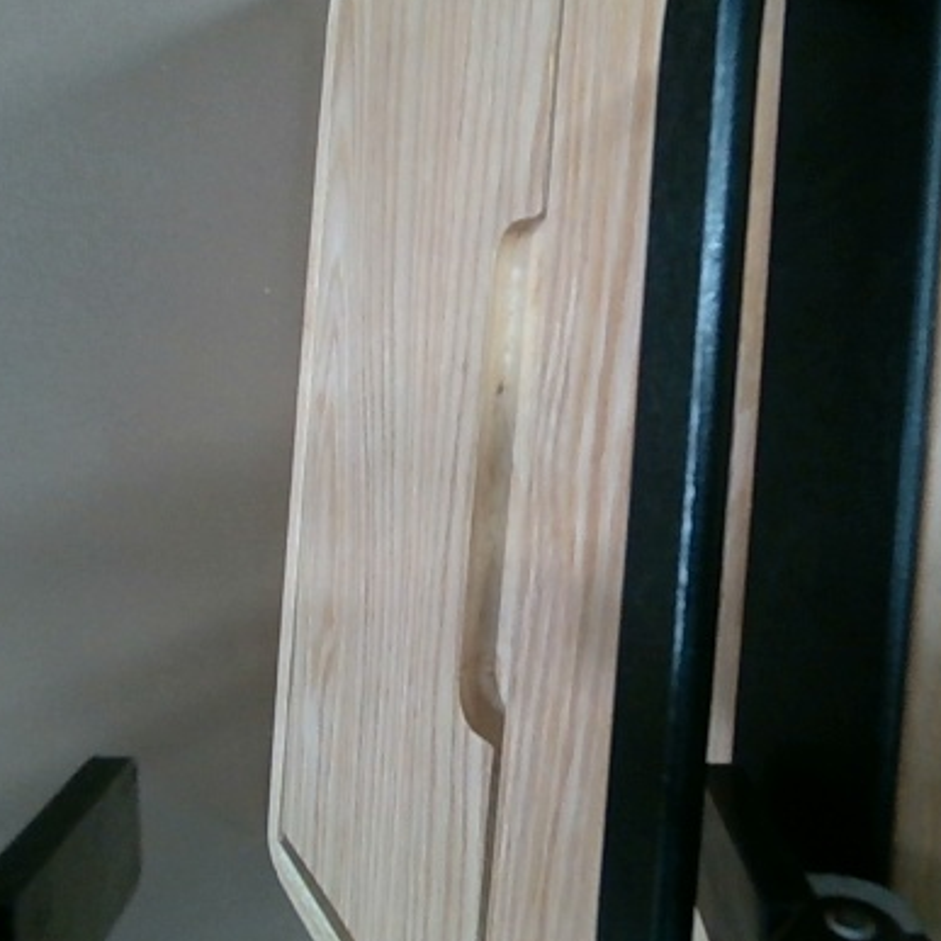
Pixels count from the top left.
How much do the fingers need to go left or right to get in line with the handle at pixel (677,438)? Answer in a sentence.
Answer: With respect to the gripper tips, the lateral displacement of the handle at pixel (677,438) is 38 mm to the right.
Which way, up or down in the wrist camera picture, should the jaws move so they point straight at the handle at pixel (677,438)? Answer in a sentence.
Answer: To line up on the handle at pixel (677,438), the camera view shows the gripper should go up.
